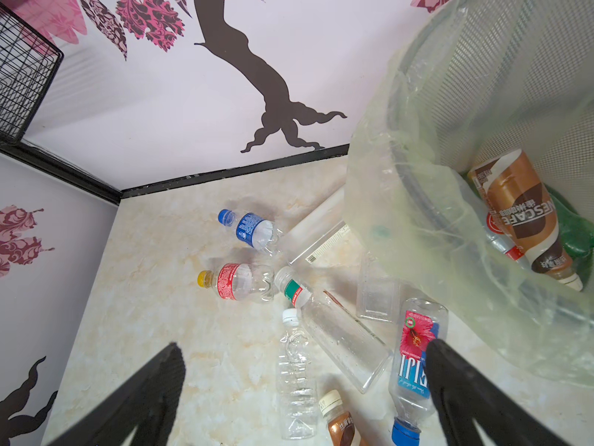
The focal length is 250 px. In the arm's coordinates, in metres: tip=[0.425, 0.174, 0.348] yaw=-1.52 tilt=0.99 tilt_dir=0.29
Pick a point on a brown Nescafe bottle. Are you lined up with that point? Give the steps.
Brown Nescafe bottle: pixel (342, 429)
Going straight down, the gripper lands at: (374, 351)
Offset right in the picture: about -0.054 m
Offset up in the picture: about -0.083 m
Picture right, in the arm's axes = (cos(yaw), sin(yaw)) = (cos(-1.52), sin(-1.52)) = (0.051, -0.999)
Picture up, in the arm's axes = (-sin(yaw), cos(yaw)) = (0.999, 0.051)
Move = offset right * picture right + offset up * picture up = -0.054 * (0.051, -0.999) + (-0.083) * (0.999, 0.051) = (-0.086, 0.050) m
Goal = tip + move = (0.425, 0.174) + (-0.086, 0.050) = (0.339, 0.224) m
Length of the move = sqrt((-0.086)^2 + 0.050^2) = 0.099 m
Lined up (within 0.02 m)? 0.099 >= 0.02, so no
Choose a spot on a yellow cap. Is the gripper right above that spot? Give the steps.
Yellow cap: pixel (206, 274)
Going straight down, the gripper lands at: (374, 351)
Offset right in the picture: about -0.296 m
Offset up in the picture: about 0.124 m
Picture right, in the arm's axes = (cos(yaw), sin(yaw)) = (cos(-1.52), sin(-1.52)) = (0.051, -0.999)
Picture up, in the arm's axes = (-sin(yaw), cos(yaw)) = (0.999, 0.051)
Move = offset right * picture right + offset up * picture up = -0.296 * (0.051, -0.999) + 0.124 * (0.999, 0.051) = (0.109, 0.302) m
Goal = tip + move = (0.425, 0.174) + (0.109, 0.302) = (0.534, 0.476) m
Length of the move = sqrt(0.109^2 + 0.302^2) = 0.321 m
Lined up (within 0.02 m)? 0.321 >= 0.02, so no
